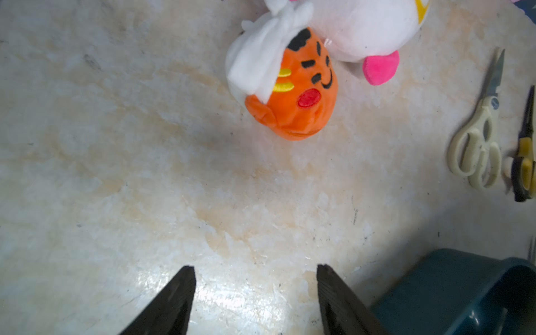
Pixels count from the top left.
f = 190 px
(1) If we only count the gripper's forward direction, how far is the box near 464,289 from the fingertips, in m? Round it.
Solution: 0.04 metres
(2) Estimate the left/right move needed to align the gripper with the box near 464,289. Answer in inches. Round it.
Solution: right by 7 inches
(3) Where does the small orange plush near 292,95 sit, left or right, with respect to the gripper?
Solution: right
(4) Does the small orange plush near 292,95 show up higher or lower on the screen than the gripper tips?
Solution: higher
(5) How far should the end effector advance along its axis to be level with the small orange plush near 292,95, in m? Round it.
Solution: 0.08 metres
